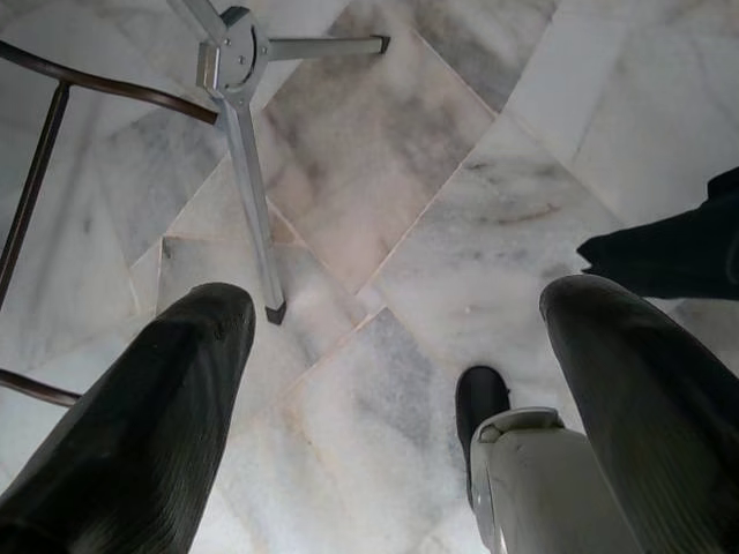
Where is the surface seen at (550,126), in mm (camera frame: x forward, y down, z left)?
(659, -210, -248)

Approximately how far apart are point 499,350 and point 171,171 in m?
0.571

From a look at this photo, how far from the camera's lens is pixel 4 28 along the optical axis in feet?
2.837

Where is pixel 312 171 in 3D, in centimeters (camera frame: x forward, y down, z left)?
(70.2, -15.6, 9.3)

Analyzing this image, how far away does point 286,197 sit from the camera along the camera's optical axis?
0.703 m

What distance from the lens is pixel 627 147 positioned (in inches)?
25.19

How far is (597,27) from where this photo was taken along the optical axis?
0.671 m

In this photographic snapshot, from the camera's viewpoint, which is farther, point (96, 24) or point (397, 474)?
point (96, 24)

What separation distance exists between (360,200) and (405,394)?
282 millimetres

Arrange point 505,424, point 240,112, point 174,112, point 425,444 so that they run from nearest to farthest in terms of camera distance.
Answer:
point 505,424
point 240,112
point 425,444
point 174,112

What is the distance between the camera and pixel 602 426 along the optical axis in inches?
3.19

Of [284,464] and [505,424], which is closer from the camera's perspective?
[505,424]

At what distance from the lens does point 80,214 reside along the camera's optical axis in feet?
2.513

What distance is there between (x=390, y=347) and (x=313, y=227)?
0.208 metres

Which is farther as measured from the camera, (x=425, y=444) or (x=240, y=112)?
(x=425, y=444)

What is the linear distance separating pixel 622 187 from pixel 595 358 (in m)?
0.640

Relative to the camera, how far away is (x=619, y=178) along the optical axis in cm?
63.5

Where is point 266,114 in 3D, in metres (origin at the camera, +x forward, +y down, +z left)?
(0.729, -0.250, 0.169)

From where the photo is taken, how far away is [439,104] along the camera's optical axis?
2.254 feet

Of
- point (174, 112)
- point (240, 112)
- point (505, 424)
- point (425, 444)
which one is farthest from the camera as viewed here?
point (174, 112)

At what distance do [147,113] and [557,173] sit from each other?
25.75 inches

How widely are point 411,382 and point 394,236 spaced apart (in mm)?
206

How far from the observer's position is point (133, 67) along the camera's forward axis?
31.23 inches
